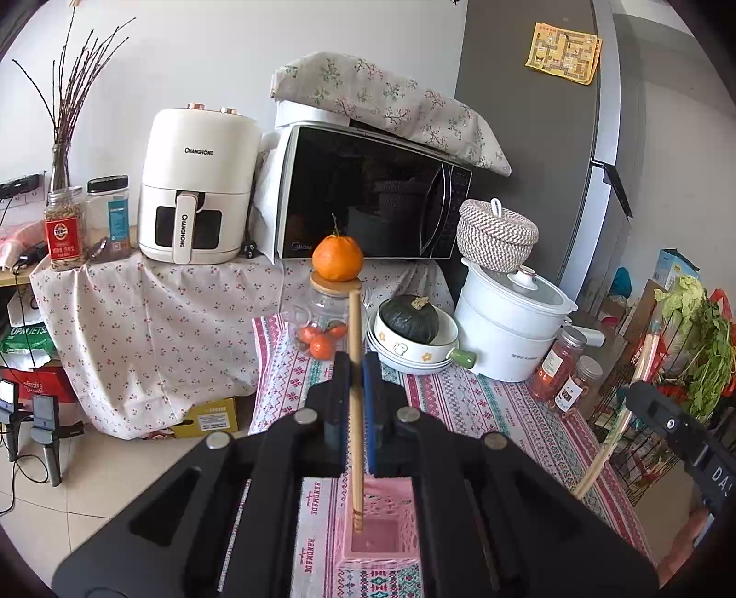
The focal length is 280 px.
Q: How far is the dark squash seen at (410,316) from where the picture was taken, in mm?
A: 444 millimetres
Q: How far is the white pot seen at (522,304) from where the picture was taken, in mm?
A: 394 millimetres
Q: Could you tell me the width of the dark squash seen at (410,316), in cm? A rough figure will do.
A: 10 centimetres
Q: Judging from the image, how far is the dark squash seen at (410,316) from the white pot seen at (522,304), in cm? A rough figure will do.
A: 19 centimetres
